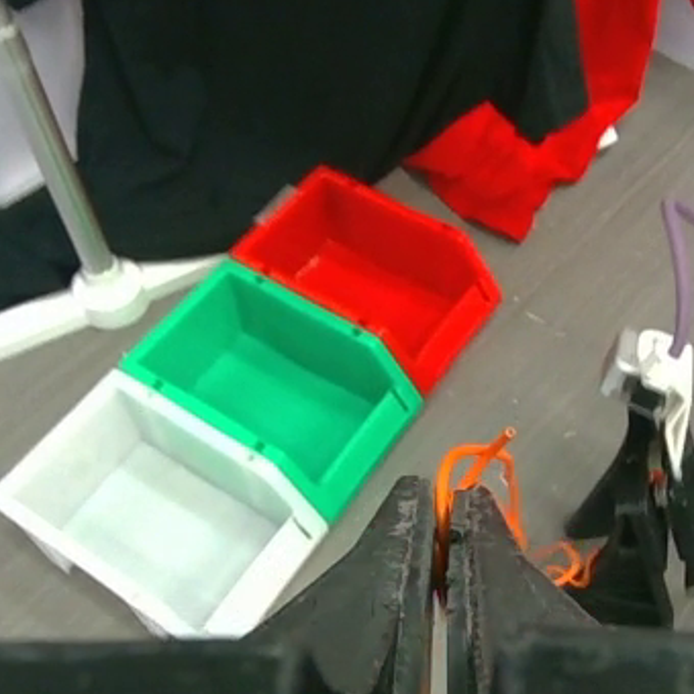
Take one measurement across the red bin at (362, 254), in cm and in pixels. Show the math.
Physical span: about 18.4 cm
Opposite edges: (287, 202), (473, 334)
Span in the image = sqrt((473 - 287)^2 + (334 - 202)^2) = 228 px
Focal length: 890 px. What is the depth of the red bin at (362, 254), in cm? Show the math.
Distance = focal length * physical span / span in the image = 890 * 18.4 / 228 = 71.8 cm
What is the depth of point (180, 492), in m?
0.65
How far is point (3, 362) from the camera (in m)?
0.70
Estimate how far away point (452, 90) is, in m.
0.67
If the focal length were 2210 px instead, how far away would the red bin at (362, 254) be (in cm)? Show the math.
Distance = focal length * physical span / span in the image = 2210 * 18.4 / 228 = 178.4 cm
